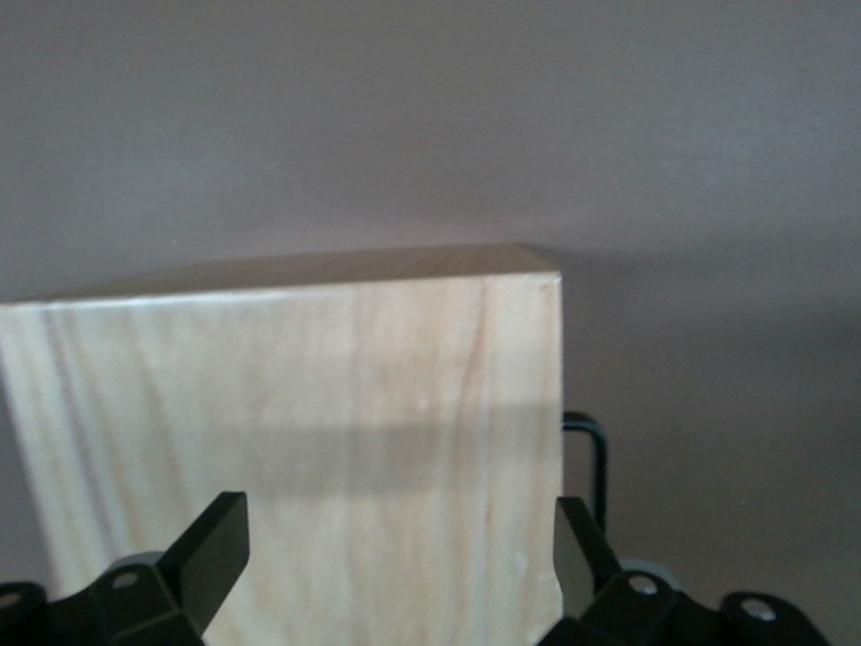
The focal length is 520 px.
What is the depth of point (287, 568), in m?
0.26
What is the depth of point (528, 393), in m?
0.23
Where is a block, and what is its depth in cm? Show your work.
Pixel: (371, 390)
Endpoints: (20, 445), (560, 445)
Size in the image = 560 − 20 = 540 px
Actual size ≈ 25.7 cm
Distance from the camera = focal length × actual size / size in the image = 520 × 25.7 / 540 = 24.7 cm
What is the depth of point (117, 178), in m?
0.43
